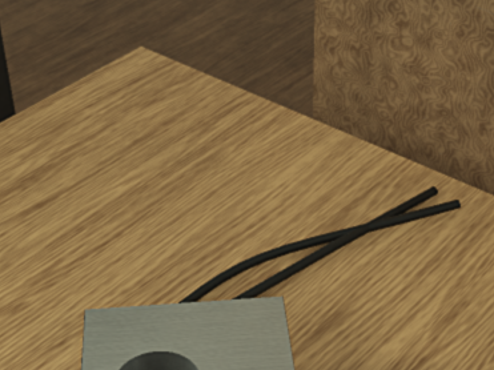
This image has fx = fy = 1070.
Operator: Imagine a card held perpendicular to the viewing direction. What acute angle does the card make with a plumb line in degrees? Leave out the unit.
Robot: 36
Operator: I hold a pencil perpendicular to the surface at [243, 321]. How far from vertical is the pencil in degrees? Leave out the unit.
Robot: 0
